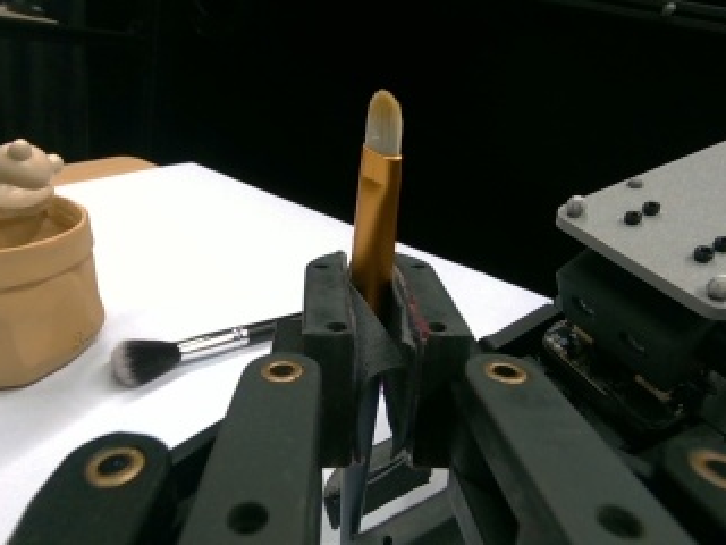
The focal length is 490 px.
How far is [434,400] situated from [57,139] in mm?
2386

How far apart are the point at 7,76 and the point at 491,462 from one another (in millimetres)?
2231

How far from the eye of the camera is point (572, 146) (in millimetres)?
1027

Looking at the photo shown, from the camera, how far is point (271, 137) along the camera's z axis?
4.441ft

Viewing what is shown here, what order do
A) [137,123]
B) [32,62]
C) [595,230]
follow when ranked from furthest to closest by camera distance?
[32,62], [137,123], [595,230]

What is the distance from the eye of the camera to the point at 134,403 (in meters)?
0.238

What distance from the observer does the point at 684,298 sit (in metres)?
0.126

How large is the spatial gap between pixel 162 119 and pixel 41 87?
0.887 m

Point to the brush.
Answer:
(375, 205)

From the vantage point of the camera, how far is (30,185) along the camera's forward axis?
0.231 metres

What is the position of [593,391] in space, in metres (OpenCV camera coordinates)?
(0.073, 0.038, 0.164)

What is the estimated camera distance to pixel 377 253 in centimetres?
10.0

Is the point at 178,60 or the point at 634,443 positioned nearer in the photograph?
the point at 634,443

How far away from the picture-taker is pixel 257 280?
37.9cm

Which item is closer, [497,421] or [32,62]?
[497,421]

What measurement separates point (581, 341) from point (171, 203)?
0.404 meters

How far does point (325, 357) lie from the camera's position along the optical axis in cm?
7.8

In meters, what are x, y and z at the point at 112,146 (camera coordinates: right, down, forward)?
(-0.736, -0.370, 1.379)
